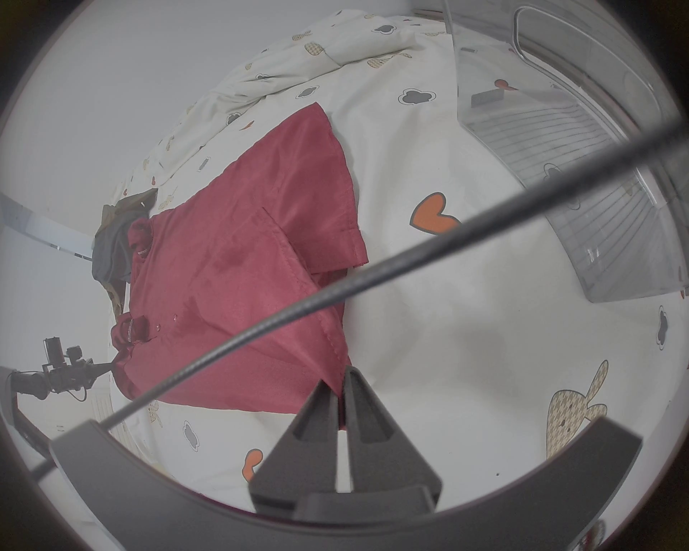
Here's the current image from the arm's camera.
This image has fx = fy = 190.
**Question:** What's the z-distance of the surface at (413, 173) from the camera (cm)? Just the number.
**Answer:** 14.0

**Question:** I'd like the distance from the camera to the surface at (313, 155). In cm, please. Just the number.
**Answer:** 16.0

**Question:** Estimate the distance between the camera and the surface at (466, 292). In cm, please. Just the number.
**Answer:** 10.7

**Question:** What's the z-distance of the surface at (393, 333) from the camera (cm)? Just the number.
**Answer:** 11.6

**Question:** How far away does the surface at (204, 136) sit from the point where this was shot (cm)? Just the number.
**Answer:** 36.9

